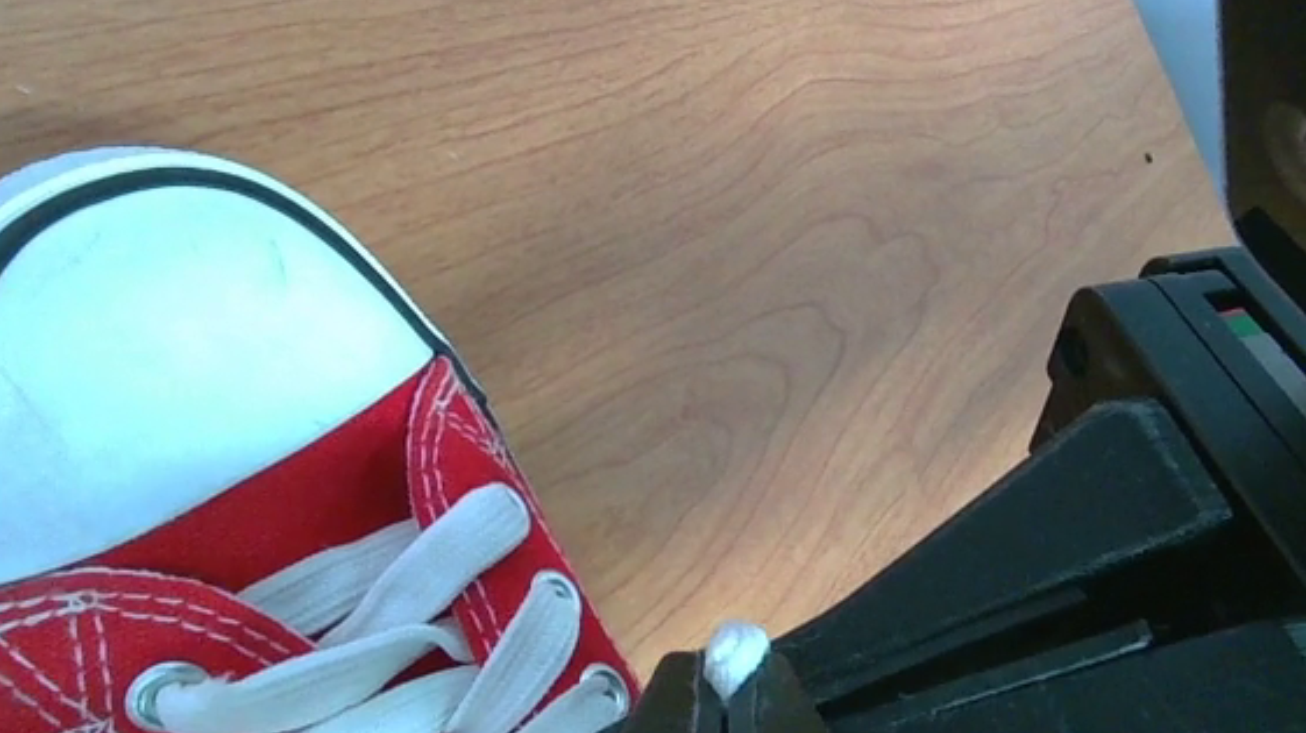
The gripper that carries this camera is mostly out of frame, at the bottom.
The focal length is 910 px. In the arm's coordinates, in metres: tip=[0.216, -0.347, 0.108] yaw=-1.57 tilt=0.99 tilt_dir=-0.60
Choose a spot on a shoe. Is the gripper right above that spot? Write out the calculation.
Shoe: at (301, 666)
Spot straight below the gripper: (514, 702)
Error right in the picture ≈ -0.029 m
Error up in the picture ≈ 0.004 m
Picture right, in the arm's axes = (cos(yaw), sin(yaw)) = (cos(-1.57), sin(-1.57)) = (0.001, -1.000)
Picture up, in the arm's axes = (-sin(yaw), cos(yaw)) = (1.000, 0.001)
Move = error right × picture right + error up × picture up = -0.029 × (0.001, -1.000) + 0.004 × (1.000, 0.001) = (0.004, 0.029) m
New position = tip + move = (0.216, -0.347) + (0.004, 0.029) = (0.220, -0.318) m
Length of the move = √(0.004² + 0.029²) = 0.029 m
Lined up (within 0.02 m)? 0.029 ≥ 0.02, so no
